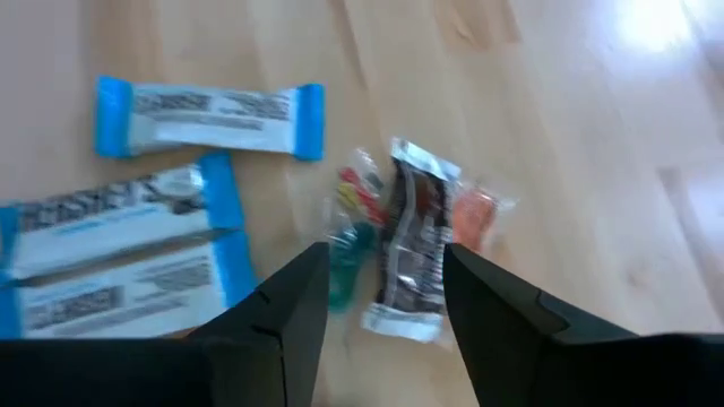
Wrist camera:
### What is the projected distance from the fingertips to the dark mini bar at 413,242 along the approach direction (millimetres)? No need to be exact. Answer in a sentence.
Moving straight along its axis, the tool tip reaches the level of the dark mini bar at 413,242 after 28 millimeters.

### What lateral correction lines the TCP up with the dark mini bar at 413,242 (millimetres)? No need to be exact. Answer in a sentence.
Relative to the jaws, the side-to-side position of the dark mini bar at 413,242 is 9 millimeters to the right.

